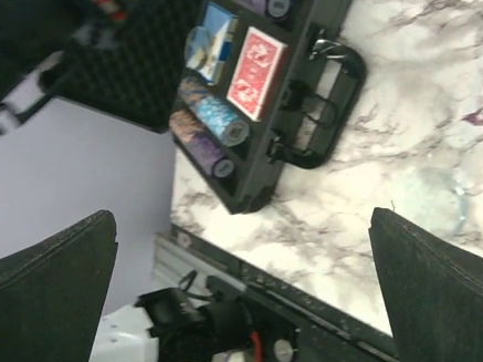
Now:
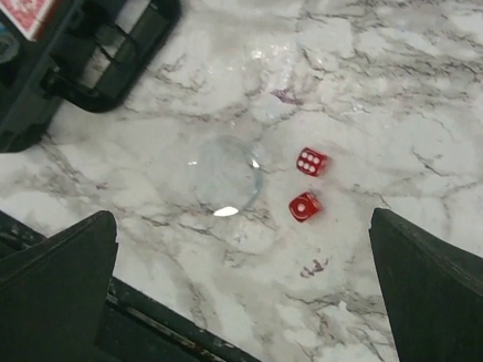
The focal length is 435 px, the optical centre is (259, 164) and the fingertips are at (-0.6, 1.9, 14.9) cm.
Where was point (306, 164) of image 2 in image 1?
out of view
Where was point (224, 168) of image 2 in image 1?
[428, 198]
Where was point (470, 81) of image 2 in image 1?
out of view
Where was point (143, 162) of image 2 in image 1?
[354, 204]
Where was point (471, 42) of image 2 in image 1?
out of view
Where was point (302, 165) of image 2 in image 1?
out of view
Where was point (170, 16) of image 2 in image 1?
[359, 75]
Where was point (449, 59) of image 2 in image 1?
out of view
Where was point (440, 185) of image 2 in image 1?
out of view
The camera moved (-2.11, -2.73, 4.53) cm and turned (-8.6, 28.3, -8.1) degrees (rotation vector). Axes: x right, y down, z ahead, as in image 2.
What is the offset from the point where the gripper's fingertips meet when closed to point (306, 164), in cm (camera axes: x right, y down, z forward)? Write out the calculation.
Same point in image 1: out of view, so can't triangulate
Estimated depth ≈ 31.5 cm
Right of the camera = (x - centre x) * depth / focal length = (306 - 259) * 31.5 / 435 = 3.4 cm
Down from the camera = (y - centre y) * depth / focal length = (164 - 164) * 31.5 / 435 = 0.0 cm
From the fingertips = (right, down, depth) - fingertips = (3.4, 0.0, 31.5) - (-0.6, 1.9, 14.9) = (4.0, -1.9, 16.6) cm
Would closing now pinch that exact spot? no
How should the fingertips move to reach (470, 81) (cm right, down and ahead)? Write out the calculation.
Same point in image 1: out of view, so can't triangulate
Estimated depth ≈ 28.7 cm
Right of the camera = (x - centre x) * depth / focal length = (470 - 259) * 28.7 / 435 = 13.9 cm
Down from the camera = (y - centre y) * depth / focal length = (81 - 164) * 28.7 / 435 = -5.5 cm
From the fingertips = (right, down, depth) - fingertips = (13.9, -5.5, 28.7) - (-0.6, 1.9, 14.9) = (14.5, -7.4, 13.8) cm
Would closing now pinch that exact spot? no
